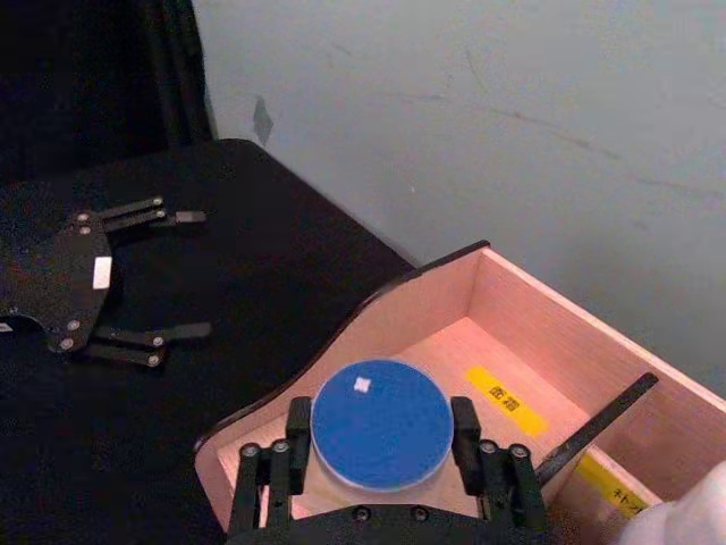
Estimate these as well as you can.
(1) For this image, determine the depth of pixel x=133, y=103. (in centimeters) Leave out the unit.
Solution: 75.7
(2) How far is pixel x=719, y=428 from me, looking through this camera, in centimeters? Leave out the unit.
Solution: 18.1
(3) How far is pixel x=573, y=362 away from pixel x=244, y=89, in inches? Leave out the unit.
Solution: 24.8
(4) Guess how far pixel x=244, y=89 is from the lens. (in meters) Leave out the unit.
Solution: 0.685
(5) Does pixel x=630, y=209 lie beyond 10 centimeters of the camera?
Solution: Yep.
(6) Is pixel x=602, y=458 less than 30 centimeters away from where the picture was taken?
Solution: Yep.
